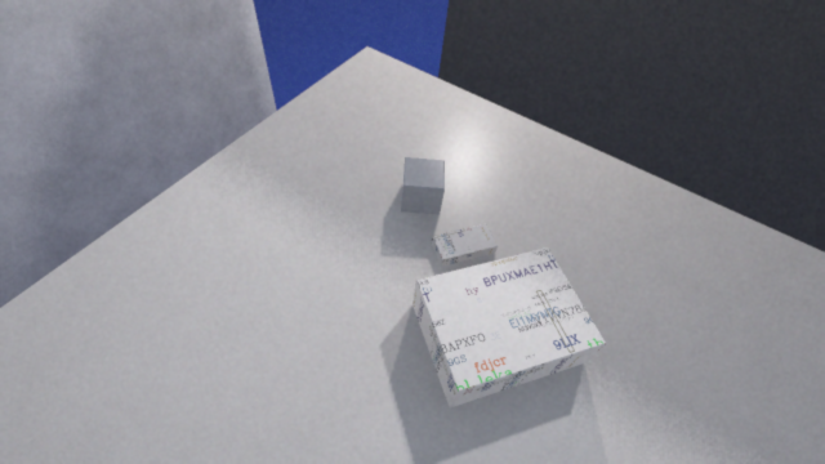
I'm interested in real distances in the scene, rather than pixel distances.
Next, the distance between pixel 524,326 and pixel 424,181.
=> Around 18.8 cm
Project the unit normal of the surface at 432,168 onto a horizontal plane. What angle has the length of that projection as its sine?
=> Around 0 deg
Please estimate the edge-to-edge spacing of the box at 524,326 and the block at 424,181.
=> Around 10.0 cm
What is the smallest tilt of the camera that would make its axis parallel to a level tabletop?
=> Around 54 deg
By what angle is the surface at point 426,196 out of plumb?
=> Around 0 deg
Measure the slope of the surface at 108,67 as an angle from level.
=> Around 90 deg
